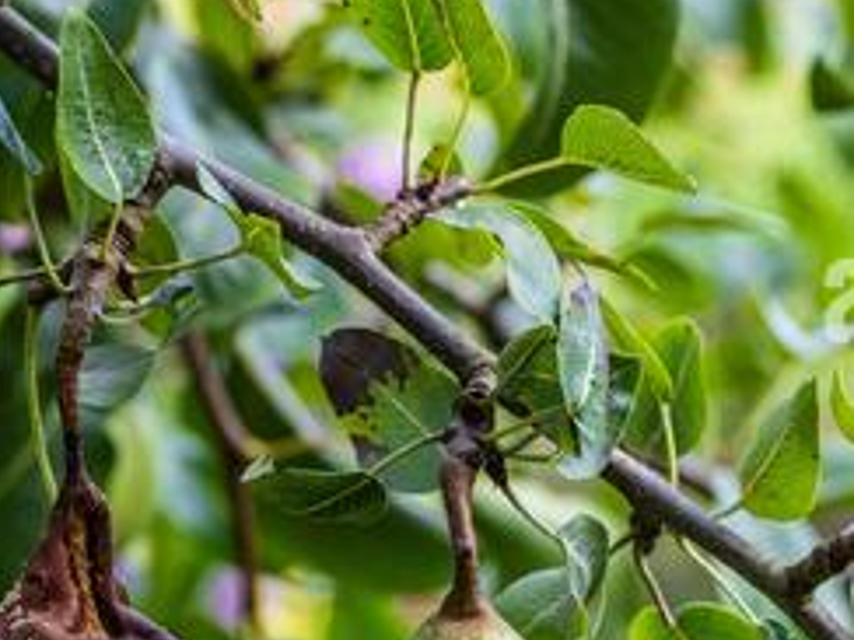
From the brown branch at (92,299) to the pear stem at (460,536) it is 9.7 centimeters.
The distance between the lens and the brown branch at (92,299) is 77.4 centimeters.
Judging from the image, the brown branch at (92,299) is about 6.3 centimeters long.
